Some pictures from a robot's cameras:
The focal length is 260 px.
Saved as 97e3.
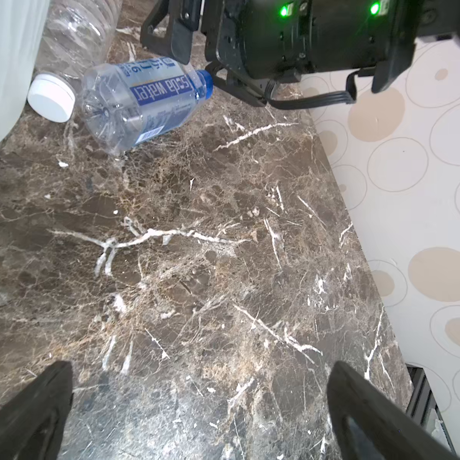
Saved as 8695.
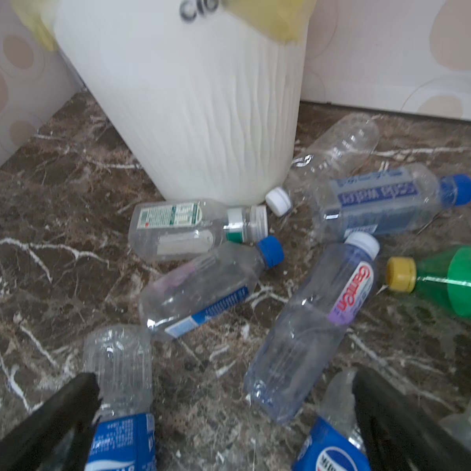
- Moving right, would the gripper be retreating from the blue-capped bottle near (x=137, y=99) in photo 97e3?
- Yes
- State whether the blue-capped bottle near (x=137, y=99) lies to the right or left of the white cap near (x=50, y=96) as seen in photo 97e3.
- Right
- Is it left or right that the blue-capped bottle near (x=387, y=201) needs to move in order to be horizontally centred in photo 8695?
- Left
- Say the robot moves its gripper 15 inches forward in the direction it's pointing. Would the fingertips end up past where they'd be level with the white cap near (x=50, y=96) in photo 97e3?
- Yes
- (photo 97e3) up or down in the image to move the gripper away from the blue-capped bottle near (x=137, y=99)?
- Down
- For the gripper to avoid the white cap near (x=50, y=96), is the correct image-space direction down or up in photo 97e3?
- Down
